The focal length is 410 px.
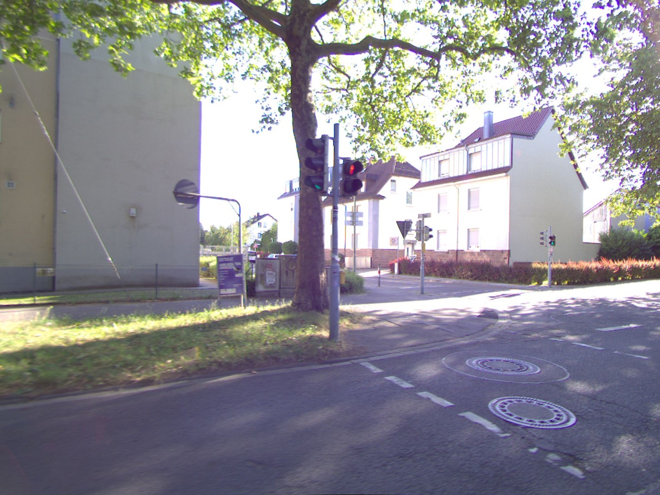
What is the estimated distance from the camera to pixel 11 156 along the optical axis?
1533cm

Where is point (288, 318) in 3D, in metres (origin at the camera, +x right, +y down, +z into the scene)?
(-0.77, 1.26, 7.56)

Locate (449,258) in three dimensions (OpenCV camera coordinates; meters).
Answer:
(8.56, 0.79, 28.63)

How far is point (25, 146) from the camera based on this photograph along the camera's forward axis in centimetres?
1551

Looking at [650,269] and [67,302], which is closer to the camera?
[67,302]

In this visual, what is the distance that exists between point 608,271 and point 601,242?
12922mm

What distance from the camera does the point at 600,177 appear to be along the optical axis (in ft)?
77.1

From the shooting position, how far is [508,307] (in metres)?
12.1

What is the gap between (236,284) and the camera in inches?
363

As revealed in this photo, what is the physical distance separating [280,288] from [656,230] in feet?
117

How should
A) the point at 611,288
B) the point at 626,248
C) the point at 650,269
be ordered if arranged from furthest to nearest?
the point at 626,248, the point at 650,269, the point at 611,288

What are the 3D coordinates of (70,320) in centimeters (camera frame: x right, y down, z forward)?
(-472, 128, 771)

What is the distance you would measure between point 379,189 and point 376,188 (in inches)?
22.2

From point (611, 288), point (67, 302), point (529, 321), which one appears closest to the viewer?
point (529, 321)

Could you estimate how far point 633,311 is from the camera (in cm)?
1082

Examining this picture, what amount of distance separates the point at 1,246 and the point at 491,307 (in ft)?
55.8

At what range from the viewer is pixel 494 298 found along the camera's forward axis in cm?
1487

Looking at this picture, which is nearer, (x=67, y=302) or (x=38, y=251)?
(x=67, y=302)

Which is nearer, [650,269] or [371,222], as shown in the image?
[650,269]

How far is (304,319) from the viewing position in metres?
7.58

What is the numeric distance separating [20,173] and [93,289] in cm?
507

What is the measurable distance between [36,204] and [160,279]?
197 inches

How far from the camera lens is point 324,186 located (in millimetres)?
6391
